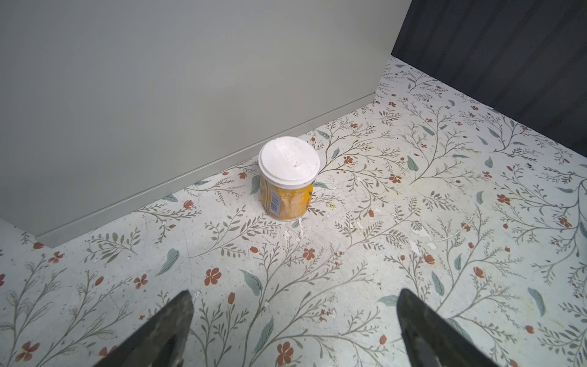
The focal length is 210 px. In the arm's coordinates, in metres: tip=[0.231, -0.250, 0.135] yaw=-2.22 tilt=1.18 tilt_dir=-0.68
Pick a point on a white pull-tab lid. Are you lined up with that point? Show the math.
White pull-tab lid: at (288, 157)
Where the gripper would land if lowered vertically: (280, 338)
Error right in the picture ≈ 0.000 m
Error up in the picture ≈ 0.139 m
Picture right, in the arm's axes = (cos(yaw), sin(yaw)) = (cos(-2.22), sin(-2.22)) = (-0.605, -0.797)
Picture up, in the arm's axes = (-sin(yaw), cos(yaw)) = (0.797, -0.605)
Move = error right × picture right + error up × picture up = 0.000 × (-0.605, -0.797) + 0.139 × (0.797, -0.605) = (0.111, -0.084) m
New position = tip + move = (0.231, -0.250) + (0.111, -0.084) = (0.342, -0.334) m
Length of the move = √(0.111² + (-0.084)²) = 0.139 m
Lined up (within 0.02 m)? 0.139 ≥ 0.02, so no
